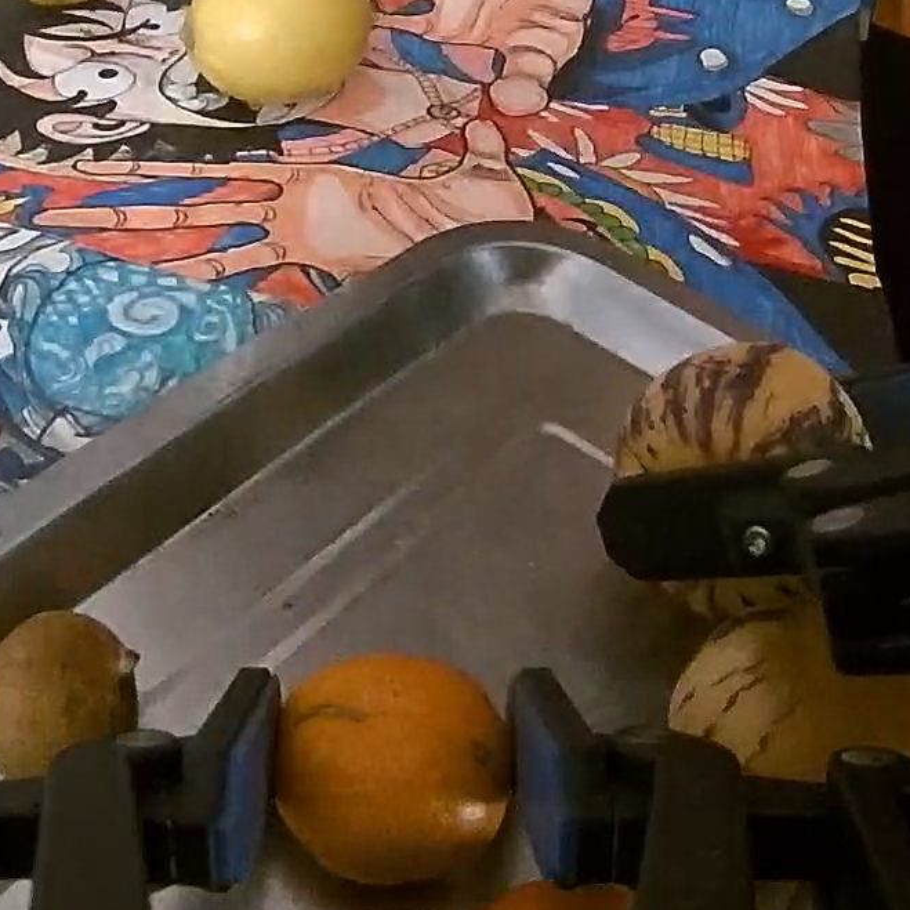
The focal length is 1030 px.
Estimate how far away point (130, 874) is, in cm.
7.7
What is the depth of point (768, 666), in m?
0.147
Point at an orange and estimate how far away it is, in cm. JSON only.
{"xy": [384, 725], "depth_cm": 14.0}
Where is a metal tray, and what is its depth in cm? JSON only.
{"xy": [245, 441], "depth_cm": 20.8}
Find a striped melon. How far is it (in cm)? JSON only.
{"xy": [731, 395], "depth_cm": 17.2}
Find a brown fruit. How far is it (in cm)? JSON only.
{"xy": [54, 691], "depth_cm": 14.8}
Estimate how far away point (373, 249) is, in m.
0.277
